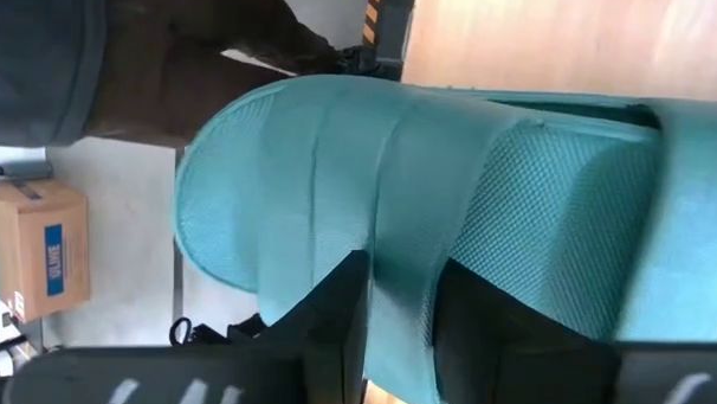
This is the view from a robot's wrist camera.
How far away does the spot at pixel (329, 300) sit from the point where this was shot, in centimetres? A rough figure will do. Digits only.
7
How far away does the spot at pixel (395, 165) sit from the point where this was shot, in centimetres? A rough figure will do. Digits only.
9
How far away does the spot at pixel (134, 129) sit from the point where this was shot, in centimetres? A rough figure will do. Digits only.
74
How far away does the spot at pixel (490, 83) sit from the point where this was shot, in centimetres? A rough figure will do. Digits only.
18
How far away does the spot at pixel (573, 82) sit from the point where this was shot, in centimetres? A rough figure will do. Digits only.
17
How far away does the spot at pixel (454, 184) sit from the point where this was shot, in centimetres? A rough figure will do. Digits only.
8
